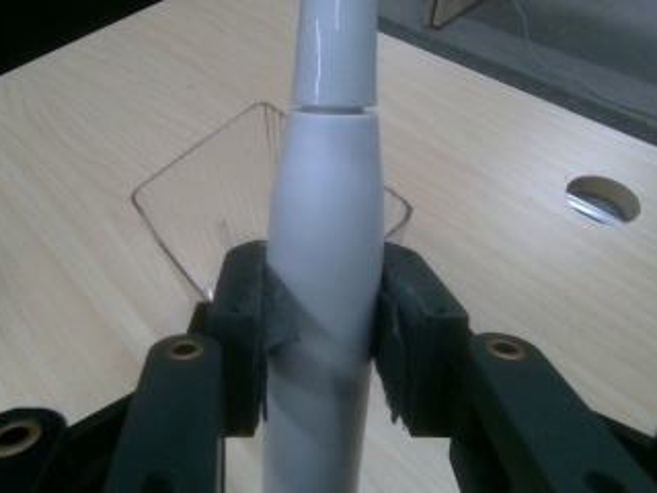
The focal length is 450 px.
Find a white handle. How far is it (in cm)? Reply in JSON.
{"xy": [327, 185], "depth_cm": 8.1}
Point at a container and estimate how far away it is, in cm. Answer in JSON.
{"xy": [171, 206], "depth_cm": 24.6}
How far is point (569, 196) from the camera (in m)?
0.34
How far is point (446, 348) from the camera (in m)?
0.07
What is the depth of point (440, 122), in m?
0.39
